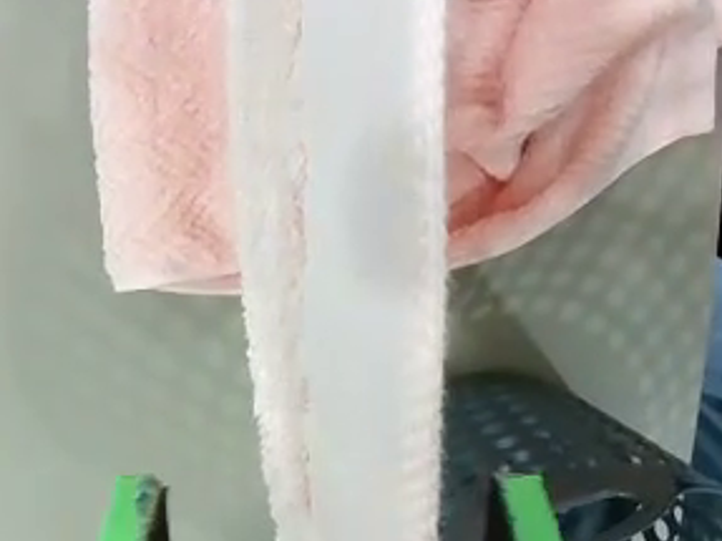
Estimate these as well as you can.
[request] how far away is the point at (x=496, y=466) from the camera in this shot
(A) 27 centimeters
(B) 39 centimeters
(C) 13 centimeters
(D) 19 centimeters
[reply] B
[request] how far away is the point at (x=230, y=436) from the camera in this shot
(A) 25 centimeters
(B) 53 centimeters
[reply] B
[request] how far away is the point at (x=179, y=202) from the camera in this shot
(A) 47 centimeters
(B) 91 centimeters
[reply] A
[request] how far away is the point at (x=76, y=144) from the camera in this shot
(A) 48 centimeters
(B) 107 centimeters
(C) 71 centimeters
[reply] A
